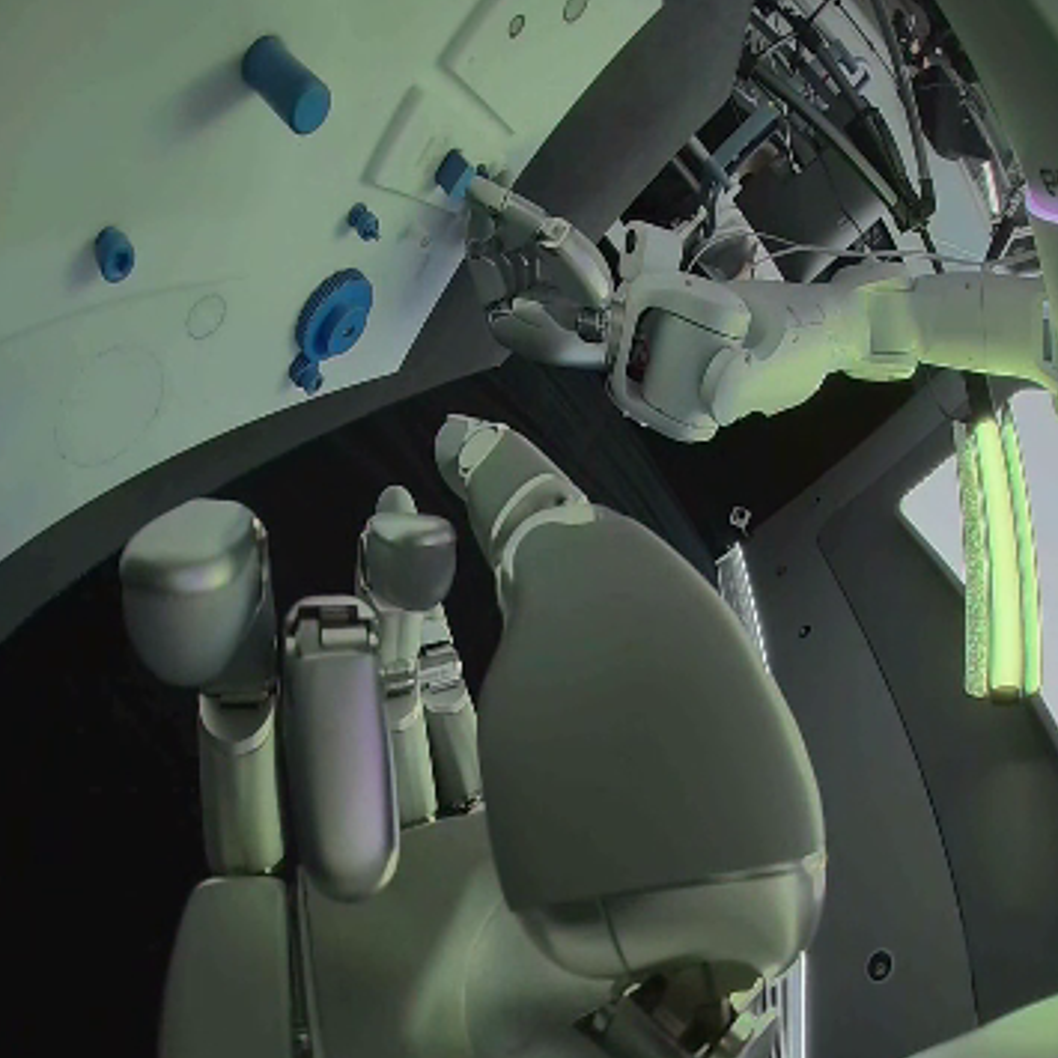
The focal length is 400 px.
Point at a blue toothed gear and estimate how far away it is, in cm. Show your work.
Position in the image: (332, 323)
Edge pixels: (289, 371), (365, 279)
Span in pixels = √((365 − 289)² + (371 − 279)²) = 119 px
True span ≈ 7.8 cm
Depth = focal length × true span / span in pixels = 400 × 7.8 / 119 = 26.2 cm
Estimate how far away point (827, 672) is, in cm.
166.9
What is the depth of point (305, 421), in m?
0.35
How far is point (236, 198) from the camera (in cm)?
12.7
